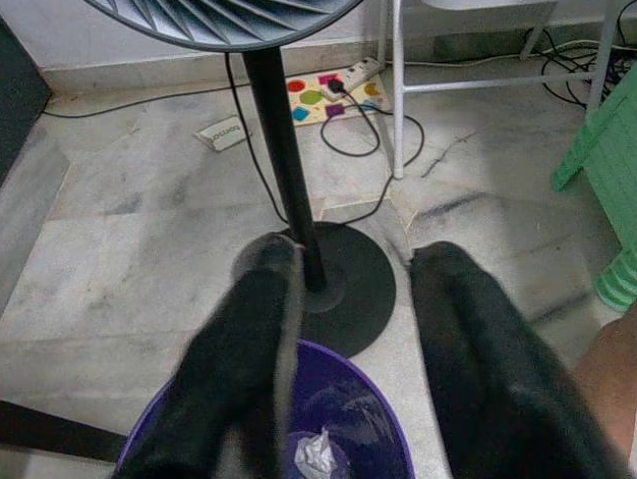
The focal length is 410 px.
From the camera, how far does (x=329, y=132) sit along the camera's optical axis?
39.70 inches

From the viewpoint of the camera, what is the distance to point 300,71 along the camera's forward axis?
116.3 centimetres

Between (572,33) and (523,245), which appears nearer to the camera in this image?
(523,245)

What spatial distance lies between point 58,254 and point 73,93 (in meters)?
0.559

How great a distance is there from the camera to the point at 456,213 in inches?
33.50

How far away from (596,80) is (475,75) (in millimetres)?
302

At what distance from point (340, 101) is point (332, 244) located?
44.1cm

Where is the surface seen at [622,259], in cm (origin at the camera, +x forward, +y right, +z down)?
(66.3, 49.6, 3.2)

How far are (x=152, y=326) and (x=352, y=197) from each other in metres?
0.483

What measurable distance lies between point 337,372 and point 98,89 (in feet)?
3.708

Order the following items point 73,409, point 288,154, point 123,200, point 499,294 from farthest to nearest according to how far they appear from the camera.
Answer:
point 123,200
point 73,409
point 288,154
point 499,294

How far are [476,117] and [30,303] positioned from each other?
41.97 inches

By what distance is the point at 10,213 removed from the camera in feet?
3.144

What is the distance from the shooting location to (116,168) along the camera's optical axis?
1.012 metres

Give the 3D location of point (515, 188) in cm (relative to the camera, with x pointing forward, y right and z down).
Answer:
(87.1, 42.1, -11.0)

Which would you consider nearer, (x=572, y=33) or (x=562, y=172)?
(x=562, y=172)

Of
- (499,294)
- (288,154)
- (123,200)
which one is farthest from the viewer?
(123,200)

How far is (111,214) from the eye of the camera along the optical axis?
936mm

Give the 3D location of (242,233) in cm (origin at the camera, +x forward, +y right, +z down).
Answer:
(87.5, -16.0, -1.2)

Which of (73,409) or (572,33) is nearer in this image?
(73,409)

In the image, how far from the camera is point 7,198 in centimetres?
98.4

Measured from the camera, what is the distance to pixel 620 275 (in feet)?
2.182

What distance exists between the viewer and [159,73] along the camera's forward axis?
3.747 feet
